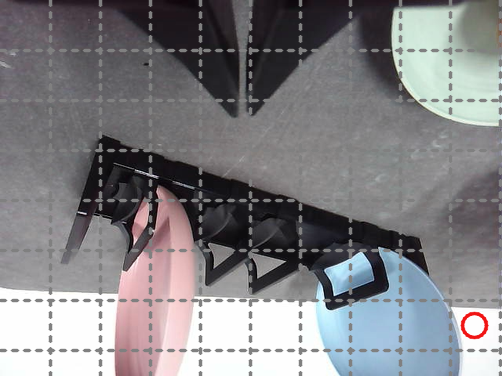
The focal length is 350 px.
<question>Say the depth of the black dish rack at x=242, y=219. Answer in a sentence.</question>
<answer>The depth is 360 mm.</answer>
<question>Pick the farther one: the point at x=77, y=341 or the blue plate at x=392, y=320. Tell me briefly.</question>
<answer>Probably the point at x=77, y=341.</answer>
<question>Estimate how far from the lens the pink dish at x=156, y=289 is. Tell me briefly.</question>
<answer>360 mm.</answer>
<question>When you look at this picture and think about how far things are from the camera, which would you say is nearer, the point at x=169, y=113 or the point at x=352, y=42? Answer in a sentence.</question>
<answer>It looks like the point at x=352, y=42 is nearer.</answer>
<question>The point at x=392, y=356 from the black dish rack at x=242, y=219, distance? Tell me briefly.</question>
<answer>About 267 mm, straight-line.</answer>
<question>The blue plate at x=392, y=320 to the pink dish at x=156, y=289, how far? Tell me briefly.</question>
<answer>Approximately 291 mm.</answer>
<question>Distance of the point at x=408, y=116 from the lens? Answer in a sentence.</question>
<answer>I'd say 286 mm.</answer>
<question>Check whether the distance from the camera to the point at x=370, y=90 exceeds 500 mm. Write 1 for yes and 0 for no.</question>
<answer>0</answer>
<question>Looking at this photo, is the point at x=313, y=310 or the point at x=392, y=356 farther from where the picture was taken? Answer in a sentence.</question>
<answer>The more distant is the point at x=313, y=310.</answer>
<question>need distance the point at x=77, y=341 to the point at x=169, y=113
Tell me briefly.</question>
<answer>Roughly 529 mm.</answer>
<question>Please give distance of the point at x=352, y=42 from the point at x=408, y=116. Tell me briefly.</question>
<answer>Just about 89 mm.</answer>
